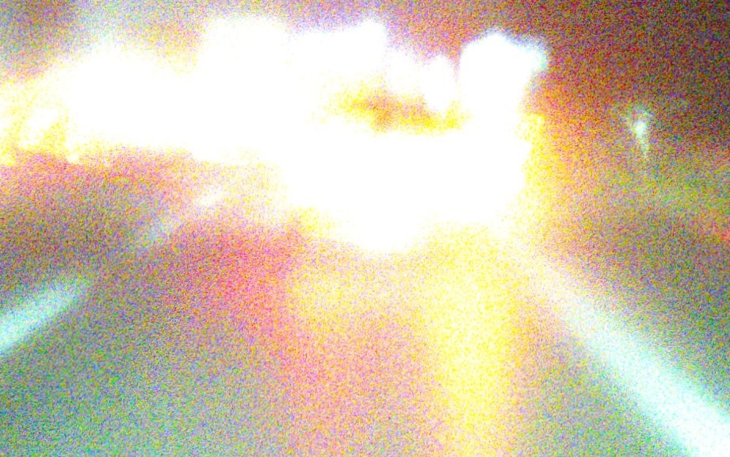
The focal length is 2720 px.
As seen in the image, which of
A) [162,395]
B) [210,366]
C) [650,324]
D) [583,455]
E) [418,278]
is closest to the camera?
[583,455]

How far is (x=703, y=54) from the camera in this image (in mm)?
32263

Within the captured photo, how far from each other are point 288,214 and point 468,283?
1.60 meters

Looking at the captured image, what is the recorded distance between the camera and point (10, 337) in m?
16.4

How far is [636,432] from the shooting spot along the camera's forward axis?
12.3 m

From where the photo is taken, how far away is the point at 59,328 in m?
18.0

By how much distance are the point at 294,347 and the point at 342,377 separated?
6.92ft

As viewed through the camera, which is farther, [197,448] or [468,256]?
[468,256]

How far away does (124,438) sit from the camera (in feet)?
38.8

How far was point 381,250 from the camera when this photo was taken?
22565 millimetres

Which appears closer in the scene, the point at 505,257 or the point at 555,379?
the point at 555,379

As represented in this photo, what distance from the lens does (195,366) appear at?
15498 mm

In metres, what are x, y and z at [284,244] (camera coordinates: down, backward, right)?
(0.13, -22.58, -0.67)

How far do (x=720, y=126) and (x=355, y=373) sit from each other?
1826 centimetres

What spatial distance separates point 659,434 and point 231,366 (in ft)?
12.1

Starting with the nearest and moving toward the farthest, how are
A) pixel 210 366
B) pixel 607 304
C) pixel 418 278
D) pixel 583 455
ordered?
pixel 583 455, pixel 210 366, pixel 607 304, pixel 418 278

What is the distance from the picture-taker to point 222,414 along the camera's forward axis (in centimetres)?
1227

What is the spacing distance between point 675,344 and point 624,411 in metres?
2.87

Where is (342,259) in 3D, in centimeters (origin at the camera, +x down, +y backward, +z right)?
(26, -2257, -19)

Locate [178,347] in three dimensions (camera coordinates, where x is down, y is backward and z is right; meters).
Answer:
(0.70, -16.20, -1.11)

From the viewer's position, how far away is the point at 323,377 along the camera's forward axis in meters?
14.5

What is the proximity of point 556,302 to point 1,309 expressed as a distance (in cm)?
436

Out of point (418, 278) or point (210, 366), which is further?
point (418, 278)
